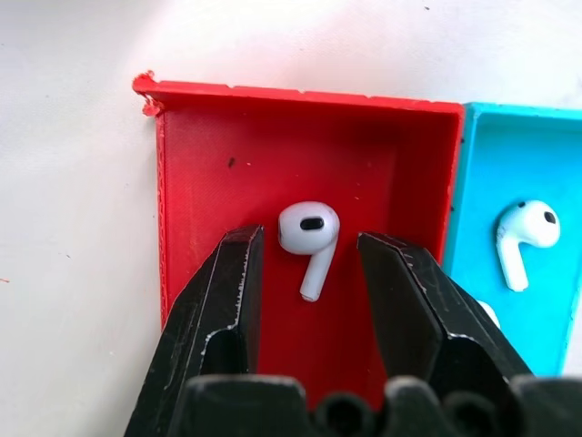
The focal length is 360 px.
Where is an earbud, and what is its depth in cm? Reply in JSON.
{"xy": [306, 238], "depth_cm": 9.9}
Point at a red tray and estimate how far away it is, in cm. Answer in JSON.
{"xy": [195, 173], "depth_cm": 10.3}
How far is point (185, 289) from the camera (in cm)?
6.9
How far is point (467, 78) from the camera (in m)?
0.114
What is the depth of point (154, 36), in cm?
10.1
